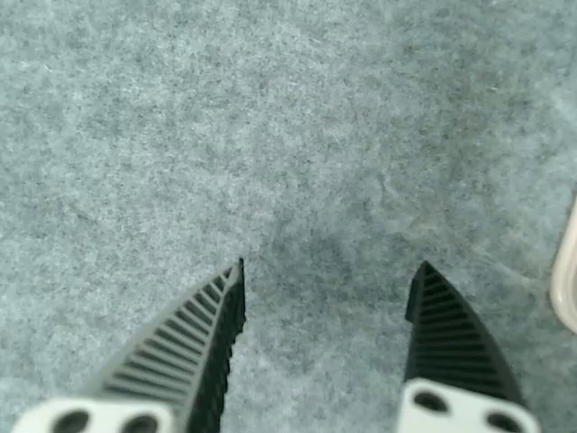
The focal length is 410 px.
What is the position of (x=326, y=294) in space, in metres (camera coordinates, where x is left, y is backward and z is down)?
(-0.014, -0.147, 0.027)

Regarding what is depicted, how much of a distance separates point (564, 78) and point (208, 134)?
0.130 metres

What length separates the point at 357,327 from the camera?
14.6 centimetres

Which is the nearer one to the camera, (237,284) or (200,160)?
(237,284)

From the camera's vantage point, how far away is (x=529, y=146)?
147mm

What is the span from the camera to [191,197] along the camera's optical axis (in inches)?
5.80

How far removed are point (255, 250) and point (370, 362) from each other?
5.8 centimetres

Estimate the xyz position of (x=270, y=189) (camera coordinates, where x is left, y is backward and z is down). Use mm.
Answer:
(6, -147, -11)

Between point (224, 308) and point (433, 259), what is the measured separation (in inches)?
3.17

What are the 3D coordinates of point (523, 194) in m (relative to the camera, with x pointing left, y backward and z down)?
(-0.085, -0.147, -0.009)

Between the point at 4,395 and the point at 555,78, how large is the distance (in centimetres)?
23.0

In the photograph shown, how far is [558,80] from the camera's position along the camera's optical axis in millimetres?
147

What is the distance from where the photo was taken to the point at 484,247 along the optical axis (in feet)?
0.480

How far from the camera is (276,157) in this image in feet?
0.482

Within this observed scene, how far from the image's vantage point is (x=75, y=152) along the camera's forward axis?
5.82 inches

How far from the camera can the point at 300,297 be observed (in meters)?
0.147

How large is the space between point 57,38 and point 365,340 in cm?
15.6

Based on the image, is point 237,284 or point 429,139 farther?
point 429,139

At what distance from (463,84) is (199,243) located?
0.365 ft

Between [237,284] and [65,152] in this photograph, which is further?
[65,152]

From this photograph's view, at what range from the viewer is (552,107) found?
147mm
